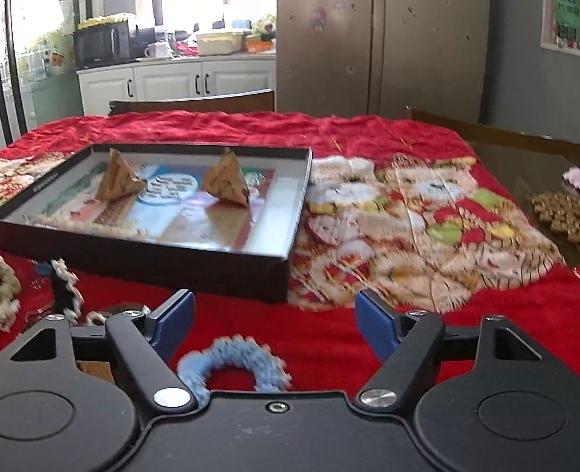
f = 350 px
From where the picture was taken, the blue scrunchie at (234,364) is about 199 mm away.
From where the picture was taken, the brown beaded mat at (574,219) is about 365 mm away.
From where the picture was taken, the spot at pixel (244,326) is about 237 mm away.
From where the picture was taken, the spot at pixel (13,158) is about 524 mm away.
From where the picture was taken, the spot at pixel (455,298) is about 256 mm away.
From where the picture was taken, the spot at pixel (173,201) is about 371 mm away.
